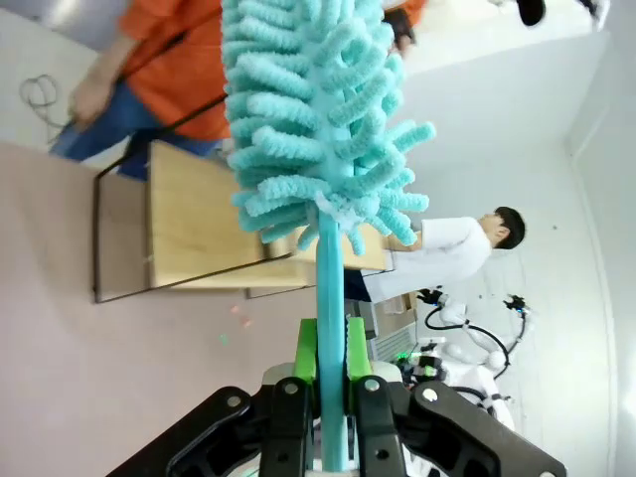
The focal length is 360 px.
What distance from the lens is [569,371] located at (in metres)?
3.033

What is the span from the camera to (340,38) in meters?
0.108

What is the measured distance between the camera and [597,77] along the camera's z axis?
6.198ft

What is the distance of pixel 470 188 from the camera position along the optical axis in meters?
3.745

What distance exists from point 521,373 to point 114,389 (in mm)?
3882

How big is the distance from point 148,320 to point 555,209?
390.8cm

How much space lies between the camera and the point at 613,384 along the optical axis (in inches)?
106.81

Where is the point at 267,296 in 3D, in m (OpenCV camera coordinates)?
(-0.149, 0.107, 0.919)

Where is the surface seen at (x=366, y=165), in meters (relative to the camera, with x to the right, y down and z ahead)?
(0.014, -0.032, 0.123)

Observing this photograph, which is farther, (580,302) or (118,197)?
(580,302)

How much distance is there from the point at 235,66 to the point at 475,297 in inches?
155.02

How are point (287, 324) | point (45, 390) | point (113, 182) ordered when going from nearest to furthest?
1. point (45, 390)
2. point (113, 182)
3. point (287, 324)

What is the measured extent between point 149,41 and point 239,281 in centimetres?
46.6

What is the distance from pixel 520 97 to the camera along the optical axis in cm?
239.4

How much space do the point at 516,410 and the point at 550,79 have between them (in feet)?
10.682

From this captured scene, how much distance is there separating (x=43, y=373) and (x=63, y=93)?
1520mm

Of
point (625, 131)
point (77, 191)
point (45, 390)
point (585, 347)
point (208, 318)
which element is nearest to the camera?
point (45, 390)

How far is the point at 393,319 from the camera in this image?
2.415 m

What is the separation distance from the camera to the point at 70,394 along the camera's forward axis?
391 millimetres

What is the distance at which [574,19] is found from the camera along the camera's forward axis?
1412mm

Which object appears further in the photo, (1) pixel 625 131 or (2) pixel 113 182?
(1) pixel 625 131

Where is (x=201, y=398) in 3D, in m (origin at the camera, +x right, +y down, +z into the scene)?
(-0.234, 0.271, 0.614)

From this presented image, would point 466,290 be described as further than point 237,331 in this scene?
Yes
